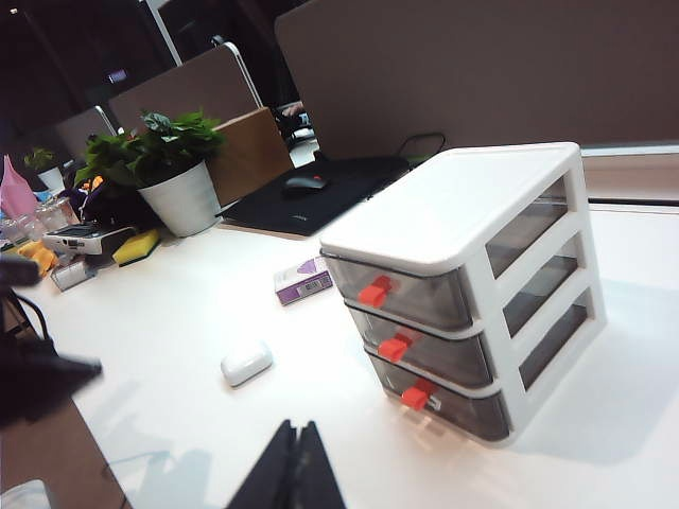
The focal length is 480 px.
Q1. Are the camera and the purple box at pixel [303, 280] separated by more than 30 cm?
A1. Yes

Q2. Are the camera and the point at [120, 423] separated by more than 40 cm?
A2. Yes

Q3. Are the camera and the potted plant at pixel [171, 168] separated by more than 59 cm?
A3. Yes

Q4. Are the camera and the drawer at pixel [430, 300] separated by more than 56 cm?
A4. No

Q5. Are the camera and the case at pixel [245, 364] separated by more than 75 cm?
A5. No

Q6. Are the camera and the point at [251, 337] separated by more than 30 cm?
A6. Yes

